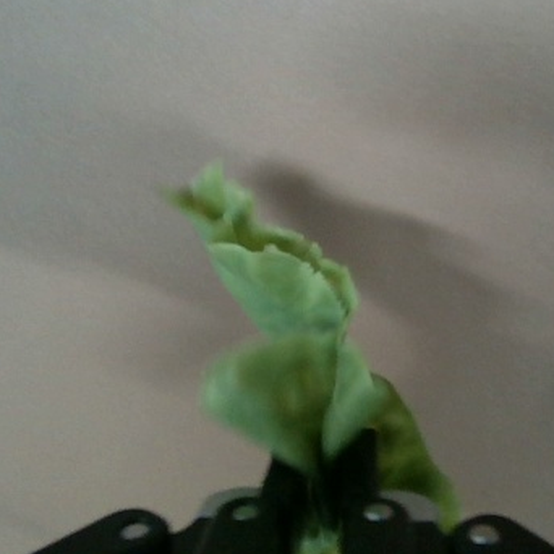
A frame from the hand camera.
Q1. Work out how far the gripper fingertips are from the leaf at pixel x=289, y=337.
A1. ~1.8 inches

